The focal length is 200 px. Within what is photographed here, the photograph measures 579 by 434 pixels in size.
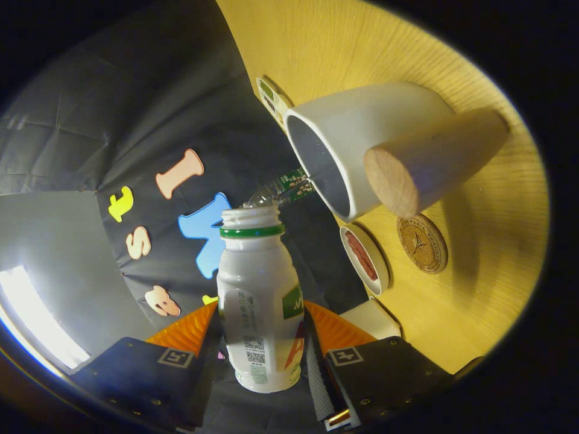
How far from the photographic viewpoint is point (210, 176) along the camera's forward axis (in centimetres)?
75.4

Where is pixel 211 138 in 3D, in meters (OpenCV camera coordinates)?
(-0.319, -0.391, 0.736)

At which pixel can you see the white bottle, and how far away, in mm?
(259, 289), 93 mm

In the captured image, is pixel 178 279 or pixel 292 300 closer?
pixel 292 300

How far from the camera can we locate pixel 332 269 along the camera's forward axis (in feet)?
2.454

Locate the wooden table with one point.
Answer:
(476, 289)

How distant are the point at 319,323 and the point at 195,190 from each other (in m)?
0.809

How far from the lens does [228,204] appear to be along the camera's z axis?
0.759 meters

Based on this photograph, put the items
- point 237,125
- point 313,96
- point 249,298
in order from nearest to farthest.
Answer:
1. point 249,298
2. point 313,96
3. point 237,125

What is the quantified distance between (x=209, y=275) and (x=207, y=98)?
3.033ft

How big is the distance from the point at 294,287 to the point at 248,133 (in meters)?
0.779

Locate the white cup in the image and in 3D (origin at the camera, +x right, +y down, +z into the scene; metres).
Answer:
(355, 138), at (0.032, -0.043, 0.084)

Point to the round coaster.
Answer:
[422, 243]

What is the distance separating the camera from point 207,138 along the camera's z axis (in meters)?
0.737

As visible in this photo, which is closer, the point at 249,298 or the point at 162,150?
the point at 249,298

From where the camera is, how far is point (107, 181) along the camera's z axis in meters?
0.763

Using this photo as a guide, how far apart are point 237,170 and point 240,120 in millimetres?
255

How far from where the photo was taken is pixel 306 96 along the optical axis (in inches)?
11.67

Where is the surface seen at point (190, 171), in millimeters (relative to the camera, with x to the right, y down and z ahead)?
(-419, -231, 752)

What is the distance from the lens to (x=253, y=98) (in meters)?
0.688

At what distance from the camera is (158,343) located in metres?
0.060
